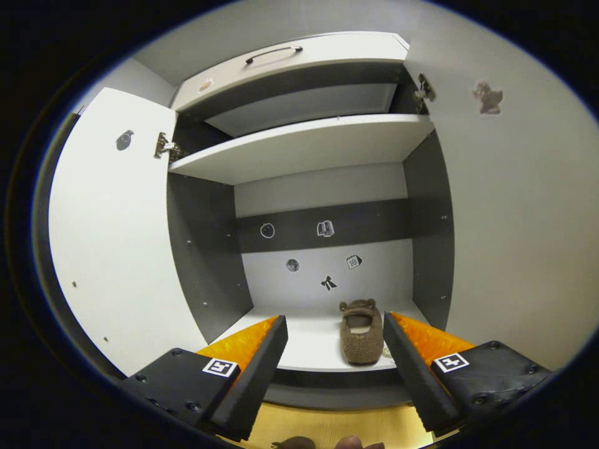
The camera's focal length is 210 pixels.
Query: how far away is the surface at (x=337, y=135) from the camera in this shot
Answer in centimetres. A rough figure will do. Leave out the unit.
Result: 29
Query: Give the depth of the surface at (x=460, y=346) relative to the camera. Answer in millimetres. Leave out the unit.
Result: 60
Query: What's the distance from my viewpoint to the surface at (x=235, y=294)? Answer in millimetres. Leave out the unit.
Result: 520
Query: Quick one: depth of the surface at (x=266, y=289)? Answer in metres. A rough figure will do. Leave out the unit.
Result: 0.59
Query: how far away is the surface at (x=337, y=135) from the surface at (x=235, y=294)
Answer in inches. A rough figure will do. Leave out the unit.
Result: 20
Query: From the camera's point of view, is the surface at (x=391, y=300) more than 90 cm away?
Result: No.
